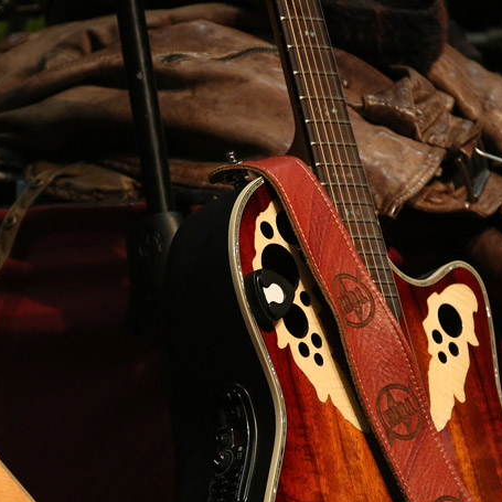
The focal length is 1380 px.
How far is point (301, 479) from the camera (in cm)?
116.1
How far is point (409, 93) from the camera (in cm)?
160.6
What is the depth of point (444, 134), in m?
1.57
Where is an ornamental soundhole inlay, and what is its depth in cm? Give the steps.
Location: (303, 314)
Endpoints: (264, 211), (361, 429)
Size in pixels = √((361 - 264)² + (429 - 211)²) = 239 px
True size ≈ 21.5 cm
Distance from the camera = focal length · true size / size in pixels = 1380 · 21.5 / 239 = 124.1 cm
